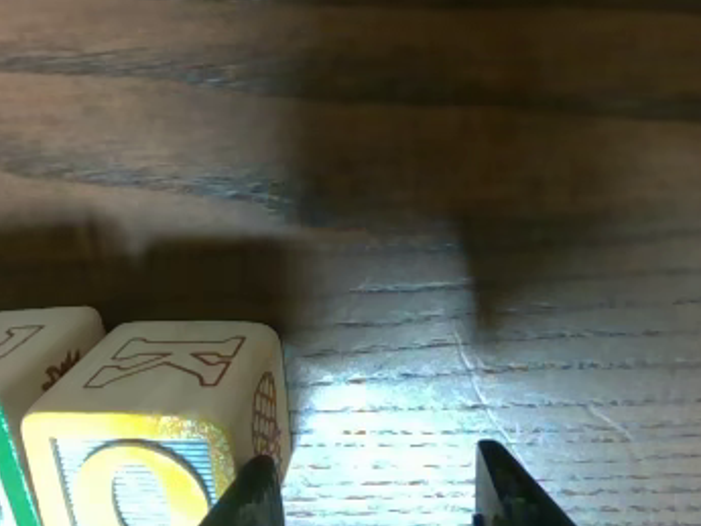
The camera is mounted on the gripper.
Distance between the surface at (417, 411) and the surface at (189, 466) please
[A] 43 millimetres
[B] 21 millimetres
A
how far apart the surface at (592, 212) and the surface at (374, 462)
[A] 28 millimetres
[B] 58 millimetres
B
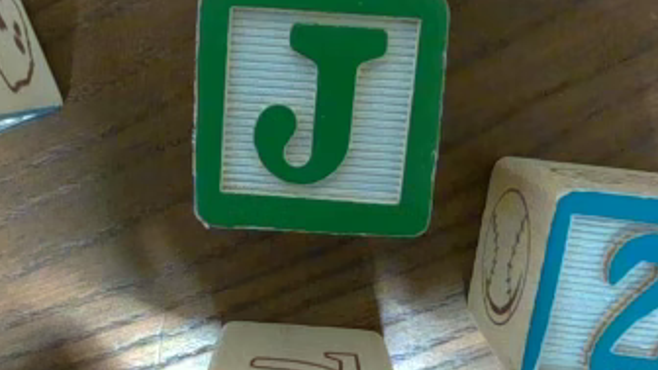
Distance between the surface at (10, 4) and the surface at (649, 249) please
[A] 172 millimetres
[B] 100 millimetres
B
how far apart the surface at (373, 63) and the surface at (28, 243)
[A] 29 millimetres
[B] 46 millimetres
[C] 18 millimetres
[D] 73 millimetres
D
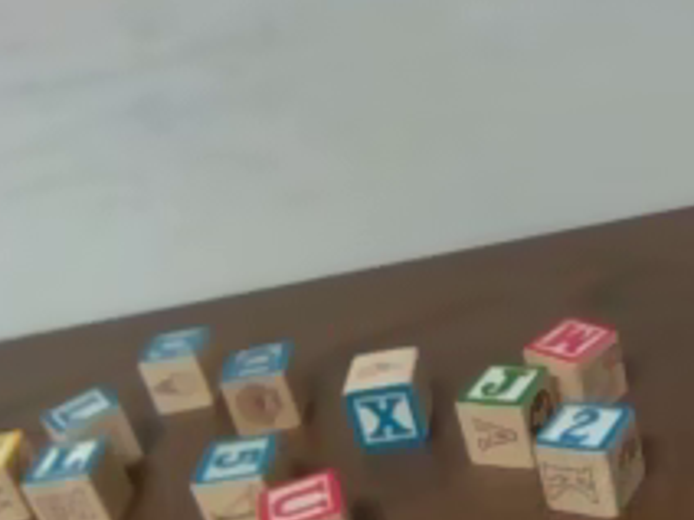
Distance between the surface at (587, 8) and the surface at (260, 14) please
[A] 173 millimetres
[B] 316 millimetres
A
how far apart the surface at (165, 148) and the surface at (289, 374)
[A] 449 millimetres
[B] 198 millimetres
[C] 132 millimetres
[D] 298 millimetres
B
